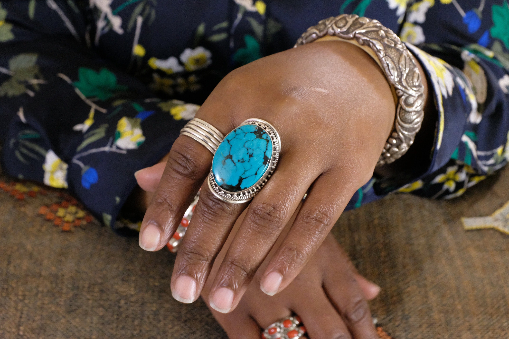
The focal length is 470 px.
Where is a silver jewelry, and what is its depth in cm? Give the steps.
Location: (391, 68)
Edges: (347, 14), (417, 131)
Size in pixels = sqrt((417 - 347)^2 + (131 - 14)^2) = 136 px
True size: about 6.5 cm
Depth = focal length * true size / size in pixels = 470 * 6.5 / 136 = 22.5 cm
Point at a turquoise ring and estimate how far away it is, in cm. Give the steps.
Location: (245, 161)
Edges: (221, 199), (268, 123)
Size in pixels = sqrt((268 - 221)^2 + (199 - 123)^2) = 89 px
True size: about 3.5 cm
Depth = focal length * true size / size in pixels = 470 * 3.5 / 89 = 18.5 cm
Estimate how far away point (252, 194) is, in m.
0.187
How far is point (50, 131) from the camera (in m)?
0.268
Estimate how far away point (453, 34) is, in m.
0.299
